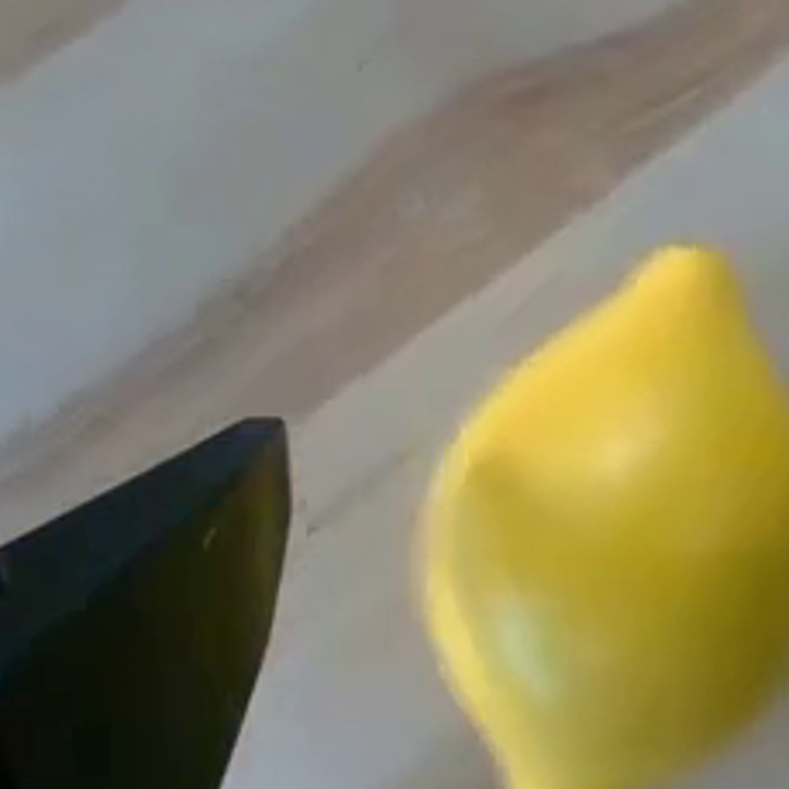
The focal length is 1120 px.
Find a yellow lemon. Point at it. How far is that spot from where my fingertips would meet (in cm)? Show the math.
Where the fingertips would meet: at (637, 498), depth ≈ 11.0 cm
Yellow lemon: at (621, 521), depth ≈ 11.2 cm
Ahead = object depth - fingertip depth = 11.2 - 11.0 = 0.2 cm
Right of the fingertips ≈ -0.1 cm
Down from the fingertips ≈ 0.3 cm
Total distance = √(ahead² + right² + down²) = √(0.2² + (-0.1)² + 0.3²) = 0.4 cm
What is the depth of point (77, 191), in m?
0.145
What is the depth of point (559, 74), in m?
0.151
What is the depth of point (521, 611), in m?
0.112
